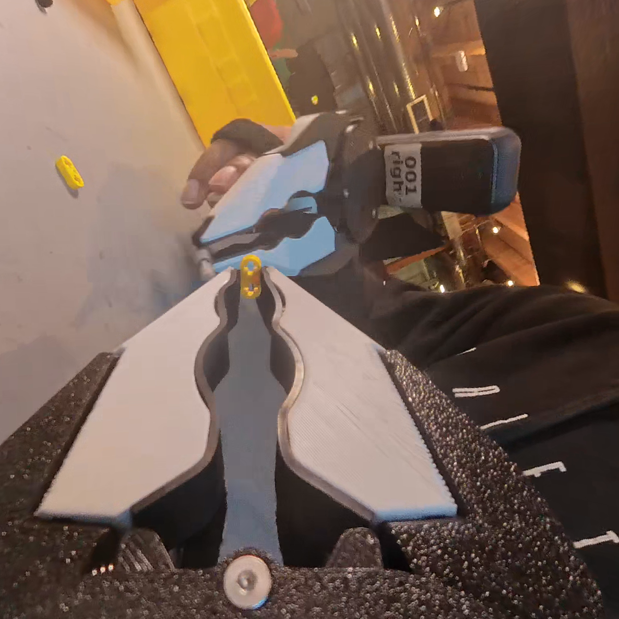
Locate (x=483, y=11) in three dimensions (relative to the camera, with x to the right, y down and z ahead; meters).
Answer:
(1.348, -2.385, 3.603)

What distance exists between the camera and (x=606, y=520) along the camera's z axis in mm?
250

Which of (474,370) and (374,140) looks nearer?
(374,140)

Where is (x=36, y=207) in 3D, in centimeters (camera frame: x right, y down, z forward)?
(-11.2, -4.2, 15.9)

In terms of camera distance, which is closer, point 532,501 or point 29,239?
point 532,501

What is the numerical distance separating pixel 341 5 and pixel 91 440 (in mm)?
6125

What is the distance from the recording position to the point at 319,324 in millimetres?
107

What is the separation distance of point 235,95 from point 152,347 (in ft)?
1.41

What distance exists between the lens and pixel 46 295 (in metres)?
0.14

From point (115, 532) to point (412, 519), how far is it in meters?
0.04

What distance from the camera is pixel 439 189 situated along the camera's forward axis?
0.878 feet

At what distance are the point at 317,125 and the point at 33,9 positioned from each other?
0.17m

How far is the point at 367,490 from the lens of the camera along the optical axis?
0.225 feet

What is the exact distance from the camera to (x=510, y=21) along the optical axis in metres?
3.58

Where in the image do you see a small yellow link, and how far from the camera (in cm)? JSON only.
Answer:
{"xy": [250, 283], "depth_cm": 14.1}

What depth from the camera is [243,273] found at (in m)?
0.14

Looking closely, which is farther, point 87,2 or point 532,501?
point 87,2

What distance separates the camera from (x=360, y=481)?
7.0 centimetres
